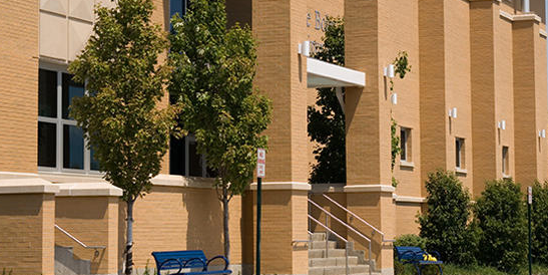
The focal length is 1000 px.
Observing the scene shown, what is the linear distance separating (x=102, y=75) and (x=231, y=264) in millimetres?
7029

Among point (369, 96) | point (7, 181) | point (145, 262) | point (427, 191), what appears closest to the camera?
point (7, 181)

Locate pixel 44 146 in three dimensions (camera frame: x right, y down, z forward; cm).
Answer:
(-532, 20, 2305)

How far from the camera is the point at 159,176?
79.1 ft

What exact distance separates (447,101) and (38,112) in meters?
21.2

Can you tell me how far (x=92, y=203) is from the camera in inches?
804

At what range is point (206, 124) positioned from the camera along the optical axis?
80.6 feet

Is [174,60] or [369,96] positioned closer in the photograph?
[174,60]

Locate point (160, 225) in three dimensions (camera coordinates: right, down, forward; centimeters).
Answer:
(-272, 210, 2390)

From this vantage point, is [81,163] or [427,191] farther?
[427,191]

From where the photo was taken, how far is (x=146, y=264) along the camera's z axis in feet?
76.4

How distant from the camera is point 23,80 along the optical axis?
2194 centimetres

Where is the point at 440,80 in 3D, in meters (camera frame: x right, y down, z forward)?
(6.60, -2.25, 39.77)

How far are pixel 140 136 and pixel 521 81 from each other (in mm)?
30425

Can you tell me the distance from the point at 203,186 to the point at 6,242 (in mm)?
7391

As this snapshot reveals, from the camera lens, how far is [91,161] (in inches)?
960

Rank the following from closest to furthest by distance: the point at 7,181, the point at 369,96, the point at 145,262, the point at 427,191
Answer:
the point at 7,181 < the point at 145,262 < the point at 369,96 < the point at 427,191

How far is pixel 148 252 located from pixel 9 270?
518cm

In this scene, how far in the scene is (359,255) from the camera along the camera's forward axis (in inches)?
1165

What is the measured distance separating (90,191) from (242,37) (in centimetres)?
630

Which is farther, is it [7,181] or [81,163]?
[81,163]

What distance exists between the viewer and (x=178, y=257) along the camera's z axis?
908 inches

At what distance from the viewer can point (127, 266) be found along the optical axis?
2203 cm
